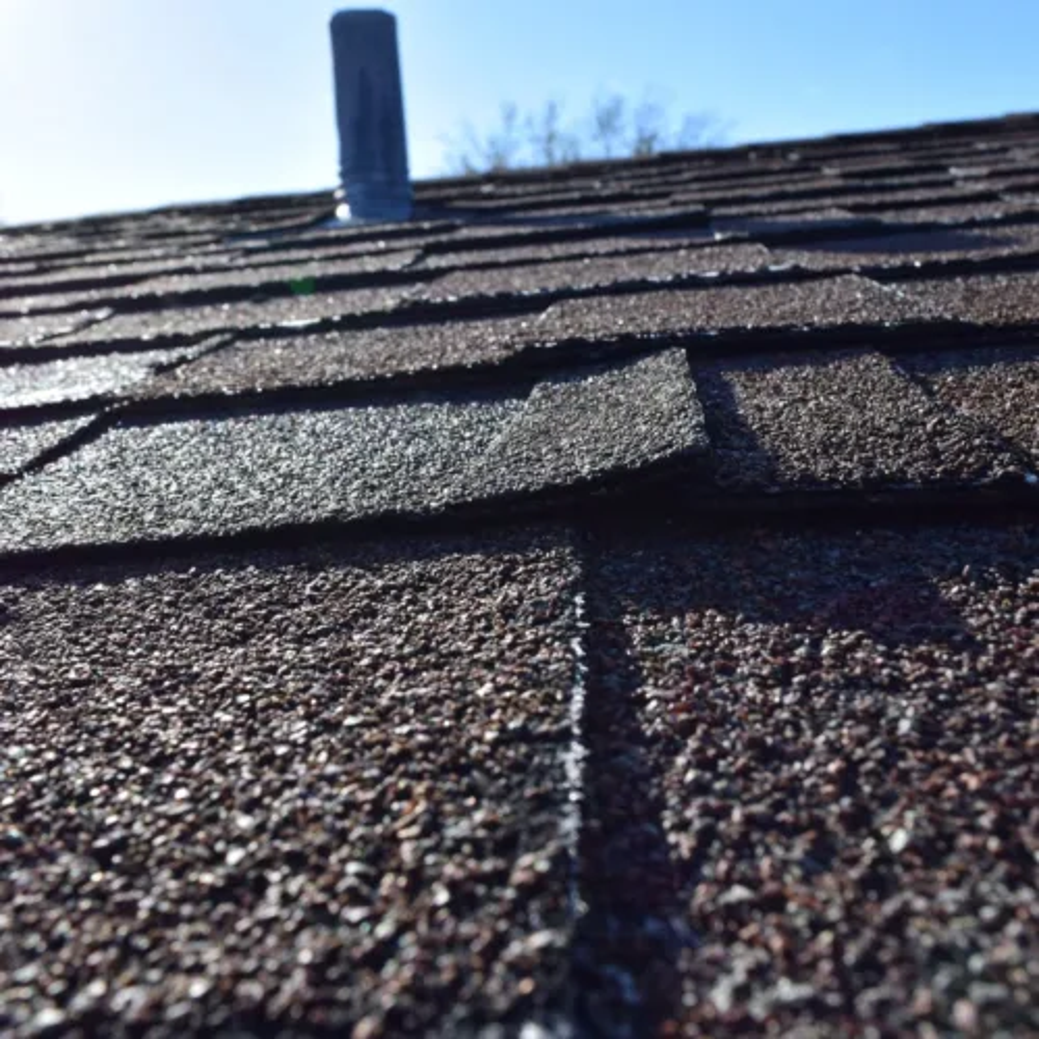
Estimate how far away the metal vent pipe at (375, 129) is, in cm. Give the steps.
Endpoints: (366, 9), (375, 222)
Actual size: about 27.0 cm
Size in pixels = sqrt((375 - 366)^2 + (222 - 9)^2) = 213 px
Focal length: about 920 px
Depth = focal length * actual size / size in pixels = 920 * 27.0 / 213 = 116.6 cm
